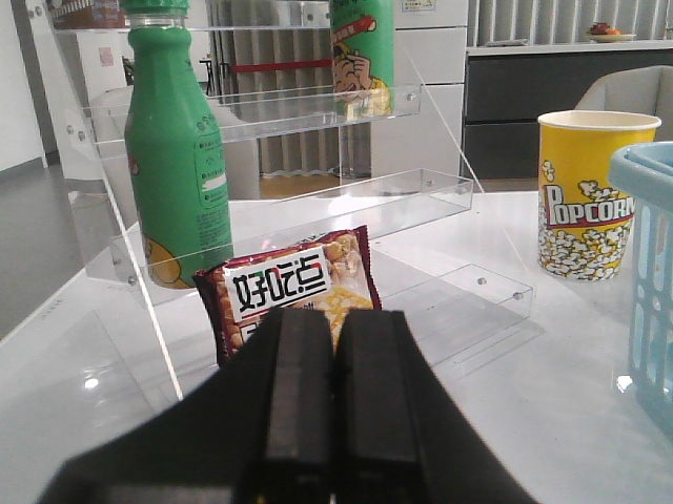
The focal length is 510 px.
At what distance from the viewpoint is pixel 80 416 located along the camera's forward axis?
0.405m

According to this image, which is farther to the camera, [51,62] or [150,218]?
[51,62]

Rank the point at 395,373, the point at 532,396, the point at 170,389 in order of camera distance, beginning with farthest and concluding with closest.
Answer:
the point at 170,389 > the point at 532,396 > the point at 395,373

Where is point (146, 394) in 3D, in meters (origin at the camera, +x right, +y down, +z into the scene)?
(-0.157, 0.137, 0.428)

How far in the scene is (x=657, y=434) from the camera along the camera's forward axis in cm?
36.3

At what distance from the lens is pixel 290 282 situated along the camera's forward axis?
1.213ft

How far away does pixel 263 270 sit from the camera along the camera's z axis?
36.0cm

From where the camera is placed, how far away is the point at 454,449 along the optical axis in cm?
7.2

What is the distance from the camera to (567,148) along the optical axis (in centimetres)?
54.0

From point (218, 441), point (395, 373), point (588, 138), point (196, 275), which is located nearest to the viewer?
point (218, 441)

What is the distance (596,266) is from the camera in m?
0.575

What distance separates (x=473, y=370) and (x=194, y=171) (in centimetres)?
28.2

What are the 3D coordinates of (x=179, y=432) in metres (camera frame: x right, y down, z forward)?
(-0.021, 0.027, 0.069)

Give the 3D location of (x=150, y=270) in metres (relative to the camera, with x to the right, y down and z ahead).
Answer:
(-0.131, 0.029, 0.365)

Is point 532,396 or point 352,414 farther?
point 532,396

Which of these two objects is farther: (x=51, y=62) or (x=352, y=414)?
(x=51, y=62)

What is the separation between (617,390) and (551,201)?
0.229 m

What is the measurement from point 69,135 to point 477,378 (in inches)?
15.66

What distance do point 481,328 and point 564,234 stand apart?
161mm

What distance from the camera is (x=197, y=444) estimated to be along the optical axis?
0.220 ft

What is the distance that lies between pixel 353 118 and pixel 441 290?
0.218m

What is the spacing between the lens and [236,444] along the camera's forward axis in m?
0.068
